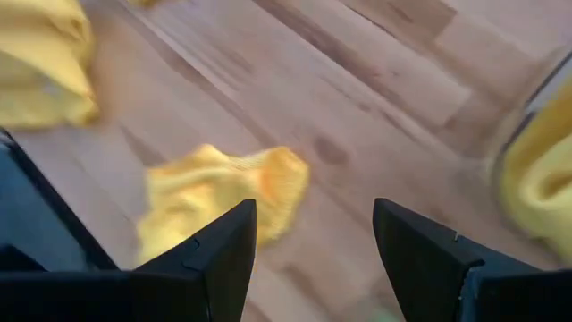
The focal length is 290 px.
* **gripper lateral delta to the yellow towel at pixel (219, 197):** 7.4 centimetres to the left
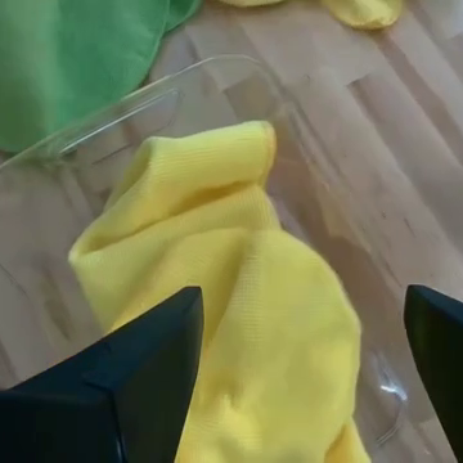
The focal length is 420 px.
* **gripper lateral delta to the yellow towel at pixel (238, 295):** 2.6 centimetres to the left
